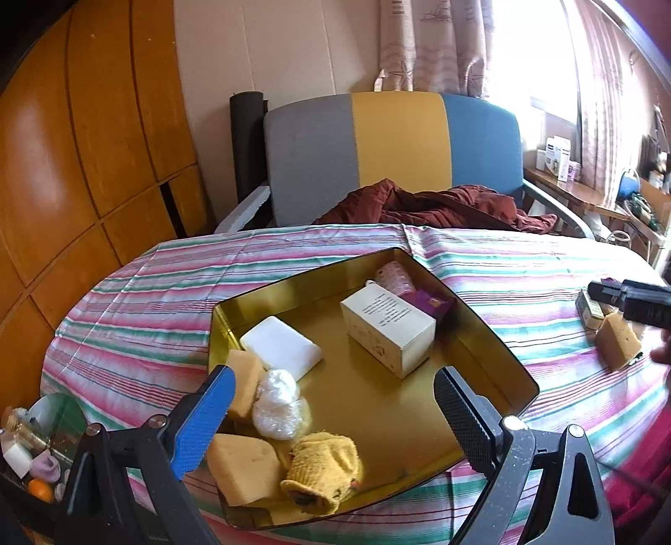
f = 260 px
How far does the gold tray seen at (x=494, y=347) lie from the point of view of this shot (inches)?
8.8 inches.
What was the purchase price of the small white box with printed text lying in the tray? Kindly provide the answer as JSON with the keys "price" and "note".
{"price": null, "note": "The purchase price cannot be determined from the photo."}
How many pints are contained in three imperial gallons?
24 pints
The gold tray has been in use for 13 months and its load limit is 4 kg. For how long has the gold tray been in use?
13 months
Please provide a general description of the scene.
The photo shows an indoor room in which a tray holding assorted small objects rests on a striped cloth. Black gripper jaws extend into view from the edges of the image. Curved wooden panelling stands on the left, and a bright curtained window is visible in the background.
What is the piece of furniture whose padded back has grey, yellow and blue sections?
An upholstered seat
